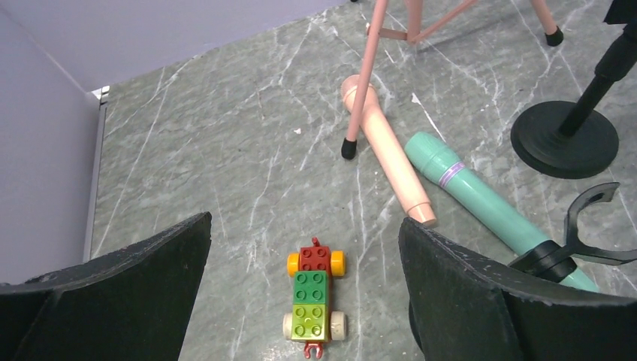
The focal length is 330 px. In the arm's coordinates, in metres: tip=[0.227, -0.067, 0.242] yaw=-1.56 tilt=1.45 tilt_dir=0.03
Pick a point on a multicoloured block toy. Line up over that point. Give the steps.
Multicoloured block toy: pixel (315, 325)
Spot straight below the gripper: (348, 313)
Gap right in the picture ≈ -0.027 m
Gap up in the picture ≈ -0.019 m
Picture right, in the arm's axes = (cos(yaw), sin(yaw)) = (cos(-1.56), sin(-1.56)) = (0.011, -1.000)
Picture up, in the arm's axes = (-sin(yaw), cos(yaw)) = (1.000, 0.011)
Move = gap right × picture right + gap up × picture up = -0.027 × (0.011, -1.000) + (-0.019) × (1.000, 0.011) = (-0.019, 0.027) m
Goal = tip + move = (0.227, -0.067) + (-0.019, 0.027) = (0.208, -0.040) m
Length of the move = √((-0.019)² + 0.027²) = 0.033 m
Lined up before the move (within 0.02 m)? 0.033 ≥ 0.02, so no
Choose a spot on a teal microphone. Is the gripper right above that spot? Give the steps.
Teal microphone: pixel (434, 159)
Spot straight below the gripper: (348, 313)
Gap right in the picture ≈ 0.109 m
Gap up in the picture ≈ 0.157 m
Picture right, in the arm's axes = (cos(yaw), sin(yaw)) = (cos(-1.56), sin(-1.56)) = (0.011, -1.000)
Picture up, in the arm's axes = (-sin(yaw), cos(yaw)) = (1.000, 0.011)
Move = gap right × picture right + gap up × picture up = 0.109 × (0.011, -1.000) + 0.157 × (1.000, 0.011) = (0.158, -0.107) m
Goal = tip + move = (0.227, -0.067) + (0.158, -0.107) = (0.385, -0.174) m
Length of the move = √(0.158² + (-0.107)²) = 0.191 m
Lined up (within 0.02 m)? 0.191 ≥ 0.02, so no
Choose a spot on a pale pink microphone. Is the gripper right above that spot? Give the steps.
Pale pink microphone: pixel (412, 197)
Spot straight below the gripper: (348, 313)
Gap right in the picture ≈ 0.080 m
Gap up in the picture ≈ 0.117 m
Picture right, in the arm's axes = (cos(yaw), sin(yaw)) = (cos(-1.56), sin(-1.56)) = (0.011, -1.000)
Picture up, in the arm's axes = (-sin(yaw), cos(yaw)) = (1.000, 0.011)
Move = gap right × picture right + gap up × picture up = 0.080 × (0.011, -1.000) + 0.117 × (1.000, 0.011) = (0.118, -0.079) m
Goal = tip + move = (0.227, -0.067) + (0.118, -0.079) = (0.345, -0.146) m
Length of the move = √(0.118² + (-0.079)²) = 0.142 m
Lined up (within 0.02 m)? 0.142 ≥ 0.02, so no
